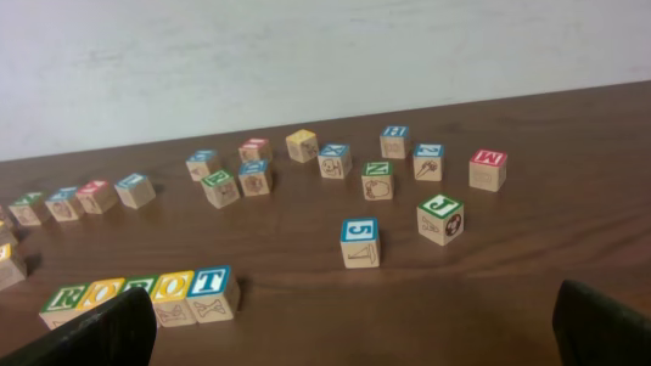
### How far apart are the spot at pixel (x=473, y=328) and the spot at pixel (x=428, y=272) in real space, point to point?
a: 110mm
b: 33mm
c: 60mm
d: 202mm
c: 60mm

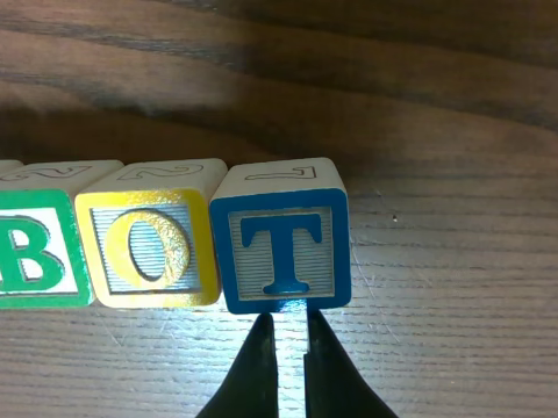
### How far apart are the spot at pixel (x=69, y=354) and the spot at pixel (x=383, y=235) in real space, point to point?
a: 117mm
b: 370mm
c: 209mm
a: 117mm

